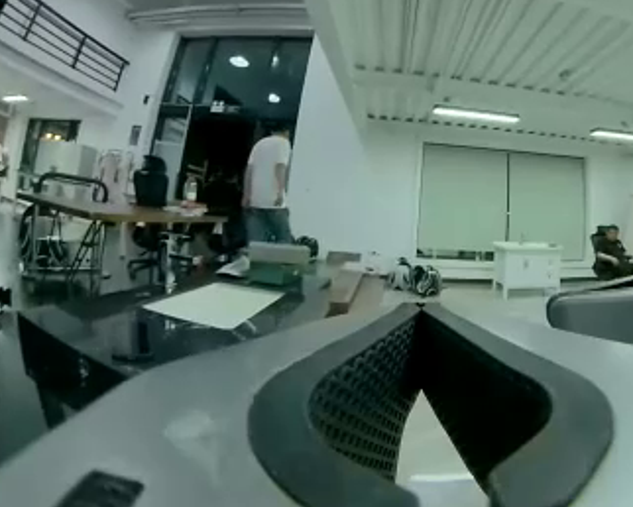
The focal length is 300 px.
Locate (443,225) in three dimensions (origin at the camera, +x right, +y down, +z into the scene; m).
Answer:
(2.184, -0.429, 4.905)

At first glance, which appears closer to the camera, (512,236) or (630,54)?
(630,54)

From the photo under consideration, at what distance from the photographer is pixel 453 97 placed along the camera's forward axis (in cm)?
305.2

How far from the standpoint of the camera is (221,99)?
5.708 metres

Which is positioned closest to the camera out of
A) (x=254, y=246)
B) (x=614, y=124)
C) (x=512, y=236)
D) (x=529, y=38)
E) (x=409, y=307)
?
(x=409, y=307)

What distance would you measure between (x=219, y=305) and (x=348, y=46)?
277.8 cm

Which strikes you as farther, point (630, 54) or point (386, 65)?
point (386, 65)

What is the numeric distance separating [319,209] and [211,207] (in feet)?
7.767

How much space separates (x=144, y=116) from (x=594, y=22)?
7.614 metres

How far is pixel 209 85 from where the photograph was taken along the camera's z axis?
18.840ft

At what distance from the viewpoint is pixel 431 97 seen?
317.5cm

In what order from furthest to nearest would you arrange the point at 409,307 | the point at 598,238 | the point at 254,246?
the point at 598,238 > the point at 254,246 > the point at 409,307

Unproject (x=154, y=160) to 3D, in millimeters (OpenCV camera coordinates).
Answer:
(-1625, -805, 2844)

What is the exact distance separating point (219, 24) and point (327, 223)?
465.4cm

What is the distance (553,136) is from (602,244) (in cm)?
232.1

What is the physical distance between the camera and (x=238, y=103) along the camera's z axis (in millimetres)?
5624

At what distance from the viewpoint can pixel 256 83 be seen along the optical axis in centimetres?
550.5

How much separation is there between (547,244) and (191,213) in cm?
496.5

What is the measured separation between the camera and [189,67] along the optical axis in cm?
581.2

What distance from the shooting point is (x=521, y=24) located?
159.0 centimetres

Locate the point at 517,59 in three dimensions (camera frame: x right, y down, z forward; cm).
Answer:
(203.0, -196.7, 213.2)

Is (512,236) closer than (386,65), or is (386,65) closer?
(386,65)

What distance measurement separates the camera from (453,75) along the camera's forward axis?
9.329 feet
